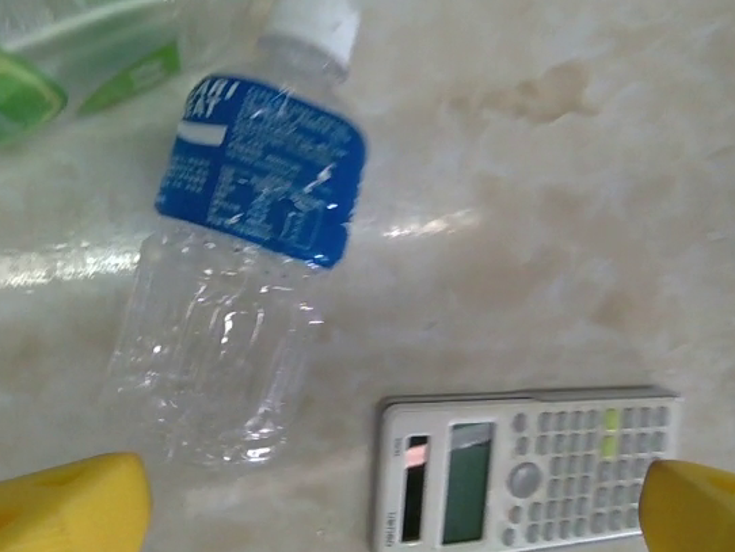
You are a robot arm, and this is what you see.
<question>Considering only the calculator and the blue-label bottle seen at (244, 273), is the calculator in the background or the foreground?
A. the foreground
B. the background</question>
<answer>B.</answer>
<question>Suppose a laser rangefinder on the camera measures both. Which reflection returns sooner, the calculator or the green-label bottle seen at (48, 41)?
A. the calculator
B. the green-label bottle</question>
<answer>B.</answer>
<question>For someone standing behind the camera and facing the same way, is the calculator to their left or right of the green-label bottle seen at (48, 41)?
A. right
B. left</question>
<answer>A.</answer>
<question>After rotating the picture half a turn, is the blue-label bottle seen at (244, 273) on the left or right of the calculator?
A. right
B. left</question>
<answer>A.</answer>
<question>Suppose someone mistakenly exchanged the positions of the green-label bottle seen at (48, 41) and the blue-label bottle seen at (244, 273). Would the blue-label bottle seen at (244, 273) end up on the left or right of the green-label bottle seen at (48, 41) from this camera's view?
A. left
B. right</question>
<answer>A.</answer>
